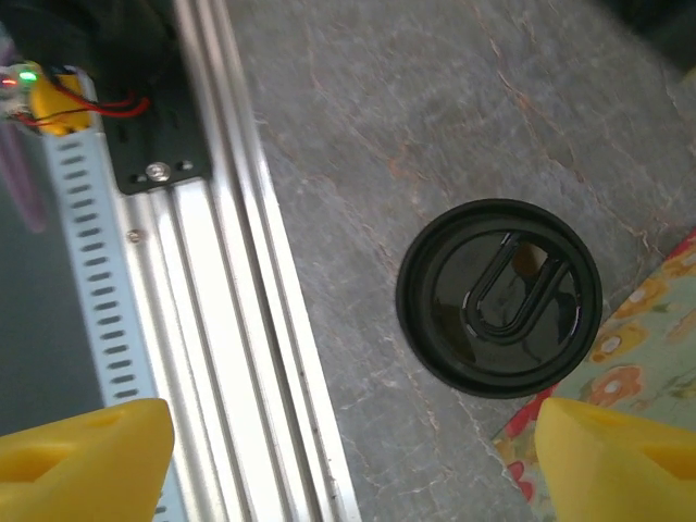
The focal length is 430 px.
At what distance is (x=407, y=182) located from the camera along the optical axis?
299 millimetres

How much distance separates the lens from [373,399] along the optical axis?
300 millimetres

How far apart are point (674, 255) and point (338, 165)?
0.779 feet

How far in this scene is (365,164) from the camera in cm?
30.1

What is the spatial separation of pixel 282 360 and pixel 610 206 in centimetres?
25.4

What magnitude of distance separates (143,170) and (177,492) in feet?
0.767

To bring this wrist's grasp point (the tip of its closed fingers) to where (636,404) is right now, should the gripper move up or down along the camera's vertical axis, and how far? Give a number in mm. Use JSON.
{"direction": "down", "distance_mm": 39}

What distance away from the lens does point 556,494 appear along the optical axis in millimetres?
86

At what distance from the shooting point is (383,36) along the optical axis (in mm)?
301

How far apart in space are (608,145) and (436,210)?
0.127 m

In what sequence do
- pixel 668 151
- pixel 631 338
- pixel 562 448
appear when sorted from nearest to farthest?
pixel 562 448 < pixel 631 338 < pixel 668 151

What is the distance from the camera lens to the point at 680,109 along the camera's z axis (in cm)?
29.0

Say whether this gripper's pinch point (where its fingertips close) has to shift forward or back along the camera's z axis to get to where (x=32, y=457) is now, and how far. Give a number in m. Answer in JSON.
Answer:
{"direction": "back", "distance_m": 0.023}

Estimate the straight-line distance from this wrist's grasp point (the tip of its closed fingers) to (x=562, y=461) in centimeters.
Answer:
4.3

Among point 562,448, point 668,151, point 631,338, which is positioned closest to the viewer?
point 562,448

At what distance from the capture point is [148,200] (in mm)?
309

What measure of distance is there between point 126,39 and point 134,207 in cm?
11.3

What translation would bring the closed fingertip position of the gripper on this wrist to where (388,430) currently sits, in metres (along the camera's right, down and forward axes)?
(0.025, 0.087, 0.206)

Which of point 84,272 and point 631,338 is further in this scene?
point 84,272

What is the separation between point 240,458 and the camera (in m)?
0.303

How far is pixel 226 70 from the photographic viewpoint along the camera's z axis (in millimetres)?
307

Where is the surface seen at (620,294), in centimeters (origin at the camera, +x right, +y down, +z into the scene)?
(18.6, 2.5, 29.2)

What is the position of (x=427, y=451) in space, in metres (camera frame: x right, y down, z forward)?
(0.053, 0.137, 0.298)

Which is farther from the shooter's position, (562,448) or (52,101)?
(52,101)

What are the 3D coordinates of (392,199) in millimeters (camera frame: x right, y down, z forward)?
(28, -41, 300)

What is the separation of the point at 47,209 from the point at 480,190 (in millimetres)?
317

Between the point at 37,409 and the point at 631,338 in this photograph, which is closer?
the point at 631,338
